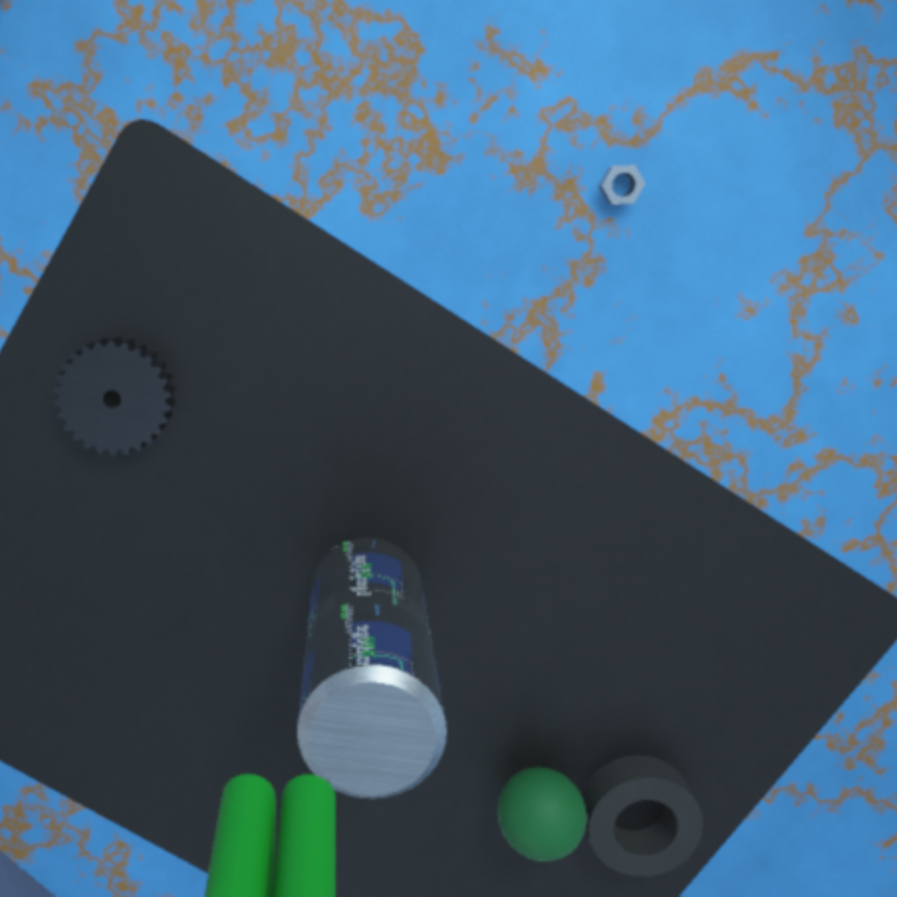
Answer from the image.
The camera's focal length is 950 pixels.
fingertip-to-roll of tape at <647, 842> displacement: 17 centimetres right, then 23 centimetres down, then 29 centimetres forward
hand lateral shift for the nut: 14 centimetres right
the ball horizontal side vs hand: right
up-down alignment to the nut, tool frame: 9 centimetres up
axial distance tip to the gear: 29 centimetres
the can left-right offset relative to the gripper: 2 centimetres right
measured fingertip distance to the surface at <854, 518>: 40 centimetres
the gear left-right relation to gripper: left
